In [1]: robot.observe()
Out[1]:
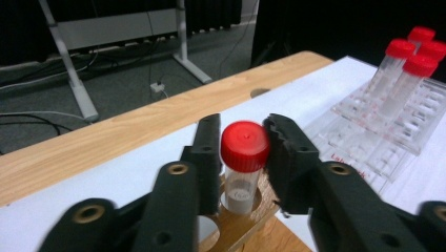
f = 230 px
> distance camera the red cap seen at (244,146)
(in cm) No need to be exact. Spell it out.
Eight centimetres
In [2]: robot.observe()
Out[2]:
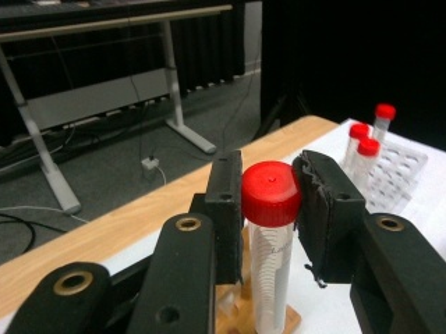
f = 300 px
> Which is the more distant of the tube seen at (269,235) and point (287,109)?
Point (287,109)
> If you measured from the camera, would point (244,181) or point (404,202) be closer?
Point (244,181)
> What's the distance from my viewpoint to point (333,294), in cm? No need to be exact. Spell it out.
Thirty centimetres
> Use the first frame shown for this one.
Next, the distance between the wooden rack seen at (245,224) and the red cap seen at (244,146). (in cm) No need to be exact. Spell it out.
Five centimetres
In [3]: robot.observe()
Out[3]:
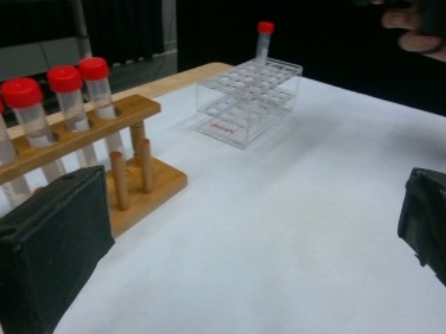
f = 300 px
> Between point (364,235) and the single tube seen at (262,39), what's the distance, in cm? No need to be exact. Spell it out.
Thirty-one centimetres
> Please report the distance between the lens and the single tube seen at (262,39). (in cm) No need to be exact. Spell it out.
Forty-five centimetres
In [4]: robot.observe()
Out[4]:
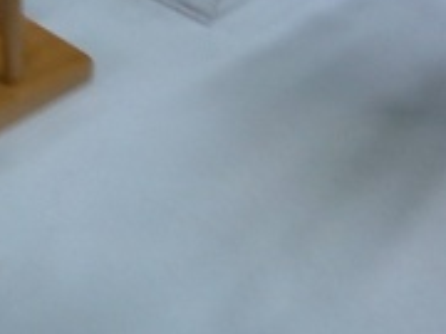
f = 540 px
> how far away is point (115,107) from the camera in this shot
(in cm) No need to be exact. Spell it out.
Twenty-seven centimetres
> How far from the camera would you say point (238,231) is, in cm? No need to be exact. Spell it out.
Twenty-three centimetres
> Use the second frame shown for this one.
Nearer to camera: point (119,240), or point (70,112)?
Point (119,240)
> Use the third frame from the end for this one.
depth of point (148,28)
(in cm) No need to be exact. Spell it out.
One hundred ninety-three centimetres
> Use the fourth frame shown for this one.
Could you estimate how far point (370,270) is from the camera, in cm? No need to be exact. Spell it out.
Twenty-four centimetres
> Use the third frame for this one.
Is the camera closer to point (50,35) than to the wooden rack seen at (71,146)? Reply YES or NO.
NO
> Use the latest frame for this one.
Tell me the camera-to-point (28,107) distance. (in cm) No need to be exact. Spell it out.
Twenty-five centimetres
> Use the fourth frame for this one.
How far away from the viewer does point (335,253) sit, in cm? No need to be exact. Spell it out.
Twenty-four centimetres
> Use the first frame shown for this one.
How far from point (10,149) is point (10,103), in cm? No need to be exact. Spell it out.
Forty-two centimetres
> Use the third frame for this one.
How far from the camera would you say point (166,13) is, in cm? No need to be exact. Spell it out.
Two hundred sixty centimetres
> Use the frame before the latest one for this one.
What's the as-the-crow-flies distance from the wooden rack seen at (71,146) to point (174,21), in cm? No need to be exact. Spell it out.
Two hundred eighty-one centimetres
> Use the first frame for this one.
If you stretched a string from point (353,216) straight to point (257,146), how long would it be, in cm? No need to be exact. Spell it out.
Four centimetres
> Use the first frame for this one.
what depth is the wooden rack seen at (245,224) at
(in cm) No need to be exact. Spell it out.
Eleven centimetres
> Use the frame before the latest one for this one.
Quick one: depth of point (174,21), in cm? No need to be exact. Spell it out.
Two hundred seventy-one centimetres
